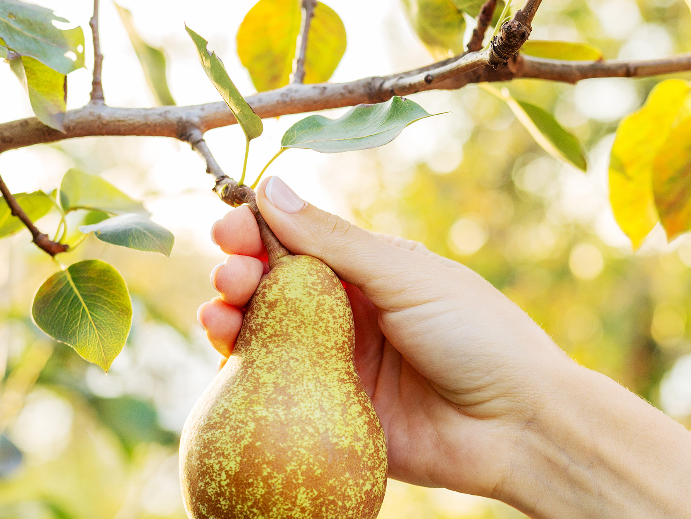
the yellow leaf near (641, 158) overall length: 7.7 cm
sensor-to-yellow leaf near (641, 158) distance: 45.4 cm
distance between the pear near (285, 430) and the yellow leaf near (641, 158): 21.4 cm
